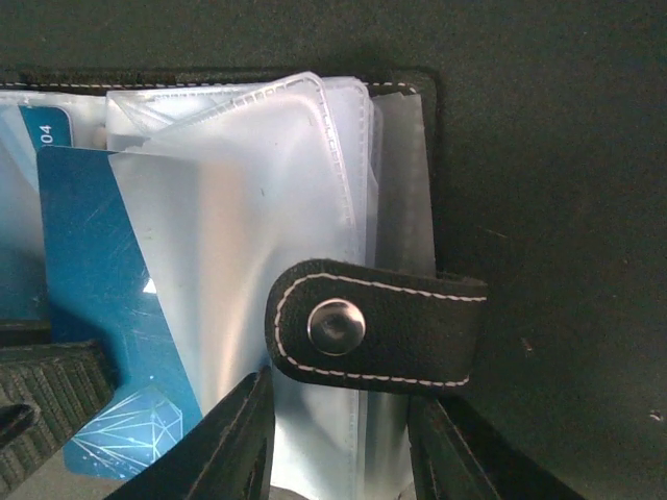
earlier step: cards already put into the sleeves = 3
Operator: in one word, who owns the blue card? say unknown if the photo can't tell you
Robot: unknown
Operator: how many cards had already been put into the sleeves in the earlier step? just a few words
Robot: 3 cards
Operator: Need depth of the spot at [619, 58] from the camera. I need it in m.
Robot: 0.076 meters
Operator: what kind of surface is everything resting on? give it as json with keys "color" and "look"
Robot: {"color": "dark gray or black", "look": "flat and matte"}
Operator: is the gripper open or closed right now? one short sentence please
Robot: the gripper looks open.
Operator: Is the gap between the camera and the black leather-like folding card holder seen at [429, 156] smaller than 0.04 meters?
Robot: no
